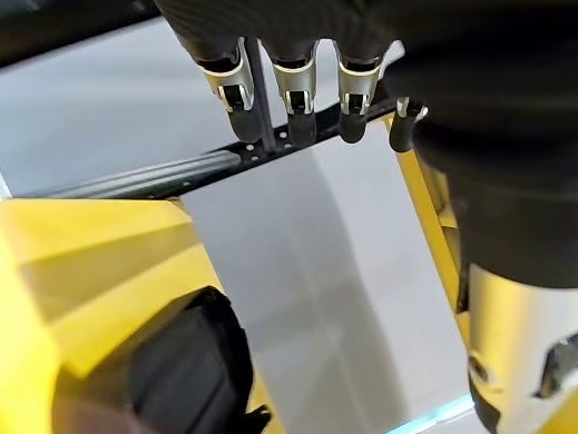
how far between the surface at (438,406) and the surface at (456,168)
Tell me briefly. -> Roughly 0.964m in a straight line.
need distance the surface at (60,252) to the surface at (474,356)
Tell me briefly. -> Just about 0.233m.
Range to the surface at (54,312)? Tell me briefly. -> About 0.191m.
